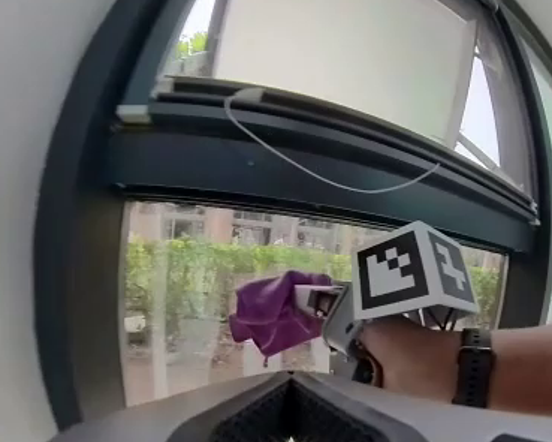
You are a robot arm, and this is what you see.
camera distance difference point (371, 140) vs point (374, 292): 11.6 cm
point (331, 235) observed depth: 35.8 cm
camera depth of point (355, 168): 27.2 cm
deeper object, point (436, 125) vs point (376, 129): Point (436, 125)
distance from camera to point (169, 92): 22.3 cm
